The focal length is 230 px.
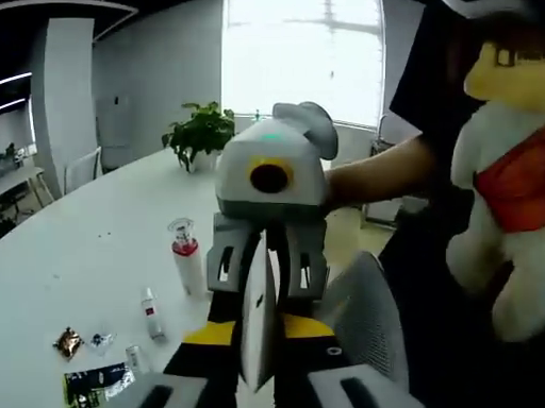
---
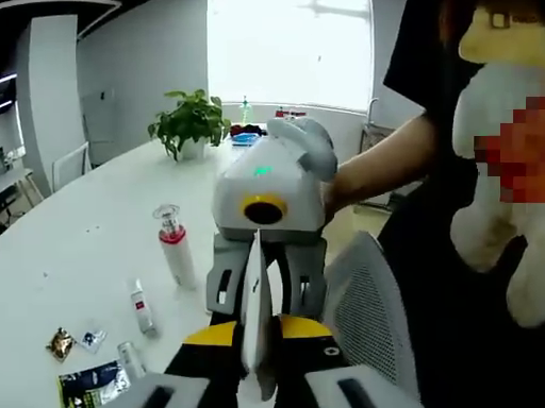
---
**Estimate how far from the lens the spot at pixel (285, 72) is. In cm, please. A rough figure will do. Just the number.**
210

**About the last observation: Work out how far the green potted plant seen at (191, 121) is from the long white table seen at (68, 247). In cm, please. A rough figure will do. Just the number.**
70

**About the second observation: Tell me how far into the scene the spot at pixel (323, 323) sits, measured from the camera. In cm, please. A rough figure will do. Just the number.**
35

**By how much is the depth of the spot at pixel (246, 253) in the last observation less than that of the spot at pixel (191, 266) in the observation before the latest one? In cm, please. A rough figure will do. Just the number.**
18

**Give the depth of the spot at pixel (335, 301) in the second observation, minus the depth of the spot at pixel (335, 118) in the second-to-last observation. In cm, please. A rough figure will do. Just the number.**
-191

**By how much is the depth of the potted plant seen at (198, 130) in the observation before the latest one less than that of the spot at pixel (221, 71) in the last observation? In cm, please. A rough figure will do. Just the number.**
124

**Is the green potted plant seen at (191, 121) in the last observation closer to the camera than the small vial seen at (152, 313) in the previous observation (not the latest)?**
Nope.

